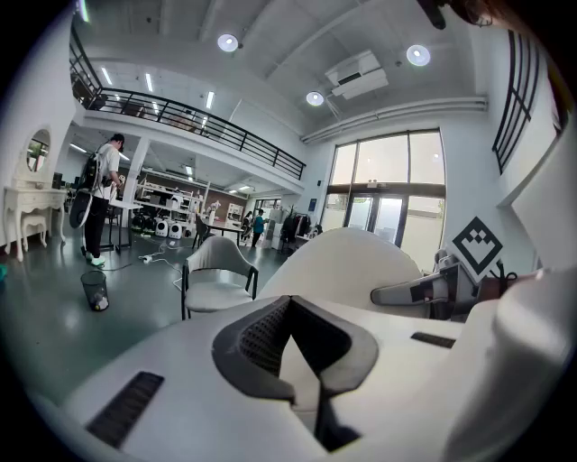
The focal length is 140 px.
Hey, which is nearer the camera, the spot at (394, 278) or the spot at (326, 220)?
the spot at (394, 278)
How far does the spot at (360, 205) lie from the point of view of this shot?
12.1 ft
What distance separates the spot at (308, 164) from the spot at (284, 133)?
5.2 ft
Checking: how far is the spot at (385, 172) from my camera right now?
10.4 ft
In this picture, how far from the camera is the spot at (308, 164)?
17.0 ft
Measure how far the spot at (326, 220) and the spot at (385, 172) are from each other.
7.6 ft
